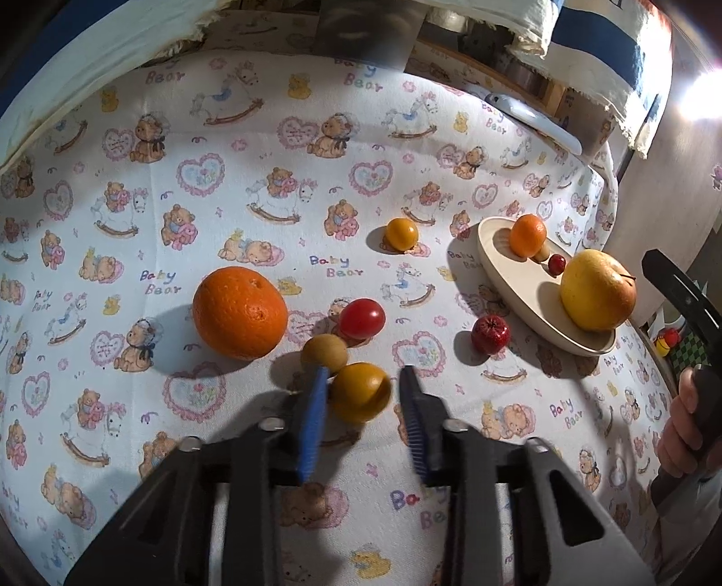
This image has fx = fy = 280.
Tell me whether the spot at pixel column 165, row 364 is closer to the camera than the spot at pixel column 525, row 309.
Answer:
yes
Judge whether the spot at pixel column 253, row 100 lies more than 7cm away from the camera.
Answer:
yes
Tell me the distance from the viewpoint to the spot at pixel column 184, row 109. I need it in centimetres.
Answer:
11.7cm
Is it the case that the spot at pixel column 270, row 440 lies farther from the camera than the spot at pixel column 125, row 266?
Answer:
no
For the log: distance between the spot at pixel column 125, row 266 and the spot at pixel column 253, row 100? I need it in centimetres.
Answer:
15.1cm
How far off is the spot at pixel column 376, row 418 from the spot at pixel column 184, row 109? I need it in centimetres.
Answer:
21.6cm
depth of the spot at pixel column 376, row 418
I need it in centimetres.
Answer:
13.2cm
